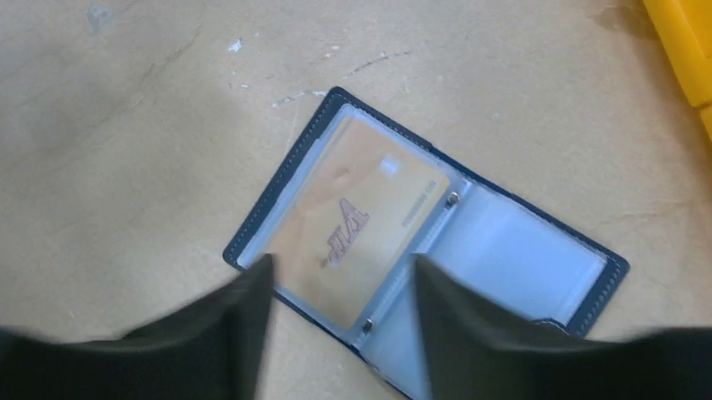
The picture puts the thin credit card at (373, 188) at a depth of 187 mm.
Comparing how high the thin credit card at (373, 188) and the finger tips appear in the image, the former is higher.
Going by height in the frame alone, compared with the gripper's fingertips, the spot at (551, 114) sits higher.
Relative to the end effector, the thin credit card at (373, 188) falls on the right.
